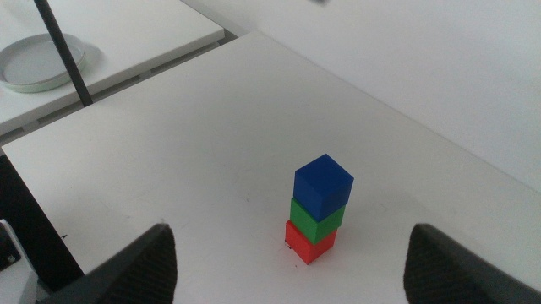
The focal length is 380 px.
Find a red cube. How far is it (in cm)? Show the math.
Pixel: (308, 252)
Opposite edges: (286, 239), (329, 249)
Apparent size = √((329 - 286)² + (249 - 239)²) = 44 px
True size ≈ 6.1 cm
Depth = focal length × true size / apparent size = 380 × 6.1 / 44 = 52.7 cm
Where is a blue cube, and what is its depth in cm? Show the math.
Pixel: (324, 181)
Opposite edges: (304, 166), (341, 206)
Apparent size = √((341 - 304)² + (206 - 166)²) = 54 px
True size ≈ 6.6 cm
Depth = focal length × true size / apparent size = 380 × 6.6 / 54 = 46.4 cm
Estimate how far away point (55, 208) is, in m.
0.59
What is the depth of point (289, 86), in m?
0.79
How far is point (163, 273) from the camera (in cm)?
10.4
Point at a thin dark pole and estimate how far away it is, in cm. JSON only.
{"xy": [68, 56], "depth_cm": 66.6}
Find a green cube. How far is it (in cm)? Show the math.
Pixel: (316, 230)
Opposite edges: (290, 219), (339, 226)
Apparent size = √((339 - 290)² + (226 - 219)²) = 49 px
True size ≈ 6.5 cm
Depth = focal length × true size / apparent size = 380 × 6.5 / 49 = 50.4 cm
